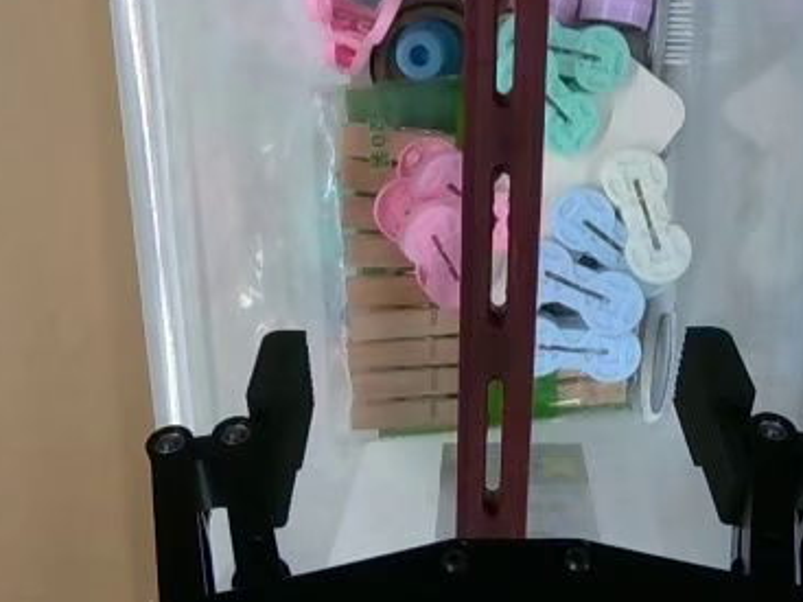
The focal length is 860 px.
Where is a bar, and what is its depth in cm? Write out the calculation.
Location: (506, 160)
Endpoints: (460, 148), (541, 149)
Span in pixels = √((541 - 460)² + (149 - 148)²) = 81 px
True span ≈ 1.8 cm
Depth = focal length × true span / span in pixels = 860 × 1.8 / 81 = 19.1 cm
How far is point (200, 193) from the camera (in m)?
0.244
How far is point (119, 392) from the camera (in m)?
0.461
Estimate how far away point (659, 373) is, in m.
0.378
